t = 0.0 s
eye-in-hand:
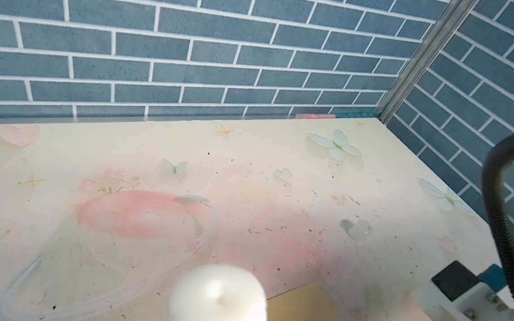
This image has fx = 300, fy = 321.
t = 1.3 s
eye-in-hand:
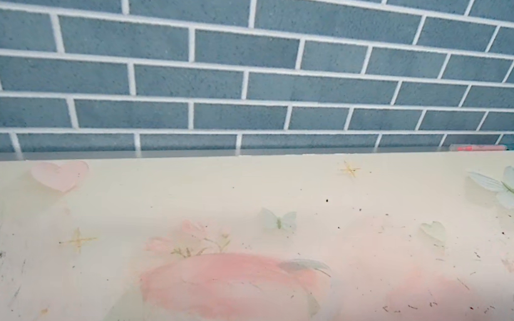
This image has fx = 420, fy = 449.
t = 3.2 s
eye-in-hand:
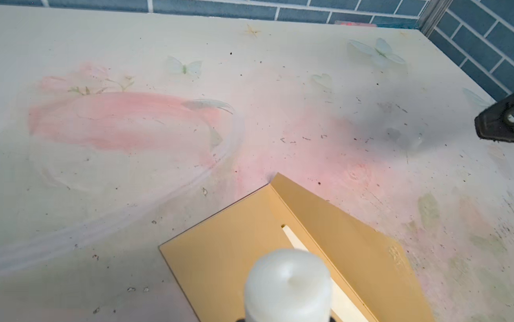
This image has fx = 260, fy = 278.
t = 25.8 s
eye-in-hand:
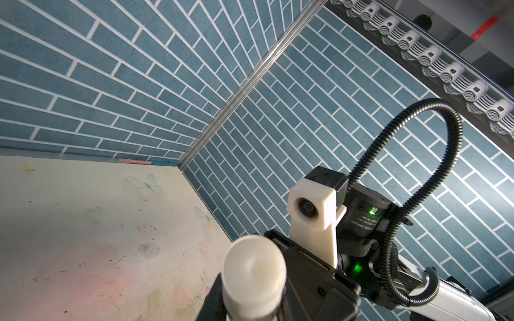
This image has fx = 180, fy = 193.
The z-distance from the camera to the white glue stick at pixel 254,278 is 6 centimetres.
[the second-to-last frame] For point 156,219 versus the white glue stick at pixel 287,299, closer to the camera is the white glue stick at pixel 287,299.
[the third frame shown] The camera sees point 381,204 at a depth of 28 centimetres.
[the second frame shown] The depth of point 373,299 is 40 centimetres.
